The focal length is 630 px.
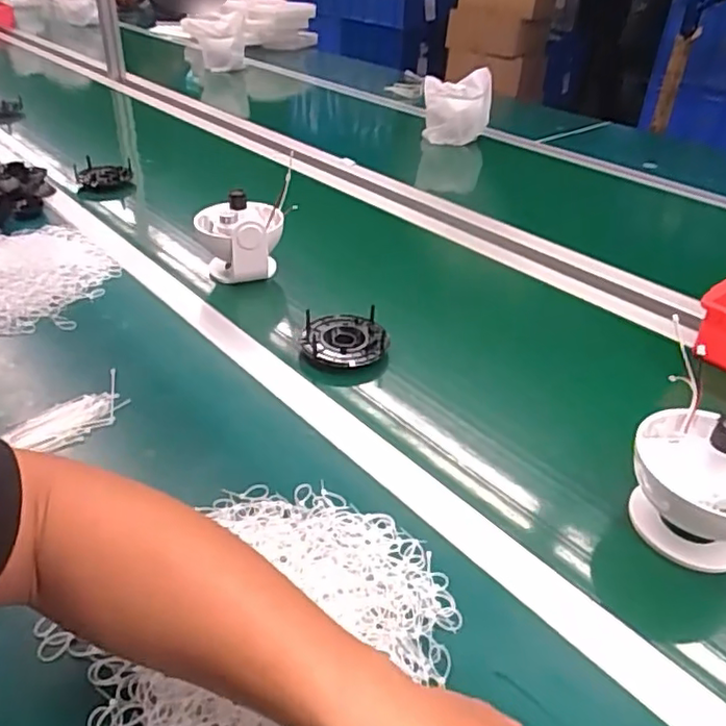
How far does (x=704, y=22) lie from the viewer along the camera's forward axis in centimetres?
209.1

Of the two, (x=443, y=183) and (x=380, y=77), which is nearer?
(x=443, y=183)

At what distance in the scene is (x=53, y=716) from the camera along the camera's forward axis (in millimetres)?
407

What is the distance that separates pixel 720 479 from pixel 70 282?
2.443 feet

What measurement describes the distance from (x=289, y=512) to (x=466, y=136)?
1098mm

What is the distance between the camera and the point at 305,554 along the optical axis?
0.471m

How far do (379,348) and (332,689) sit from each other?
1.438 feet

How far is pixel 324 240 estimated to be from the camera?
112.6 cm

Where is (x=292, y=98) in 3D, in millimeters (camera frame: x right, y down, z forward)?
(-268, -999, 2339)

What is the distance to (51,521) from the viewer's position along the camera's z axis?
0.329 meters

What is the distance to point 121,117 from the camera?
1.724 meters

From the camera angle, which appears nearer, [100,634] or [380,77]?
[100,634]

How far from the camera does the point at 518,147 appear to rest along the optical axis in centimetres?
141.4

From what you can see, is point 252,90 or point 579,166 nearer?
point 579,166

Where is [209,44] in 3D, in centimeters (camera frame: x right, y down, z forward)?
(-48.5, -100.9, 194.8)

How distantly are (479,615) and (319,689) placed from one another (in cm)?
19.8

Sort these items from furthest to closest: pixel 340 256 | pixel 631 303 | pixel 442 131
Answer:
pixel 442 131
pixel 340 256
pixel 631 303

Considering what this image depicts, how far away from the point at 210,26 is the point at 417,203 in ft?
4.003

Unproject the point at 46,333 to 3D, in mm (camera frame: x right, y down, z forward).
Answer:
(-372, -35, 730)

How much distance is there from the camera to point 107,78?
1639 mm

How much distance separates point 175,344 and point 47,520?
409 millimetres

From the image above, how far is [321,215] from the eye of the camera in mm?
1120

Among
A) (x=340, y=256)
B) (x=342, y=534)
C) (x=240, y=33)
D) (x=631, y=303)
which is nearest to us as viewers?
(x=342, y=534)
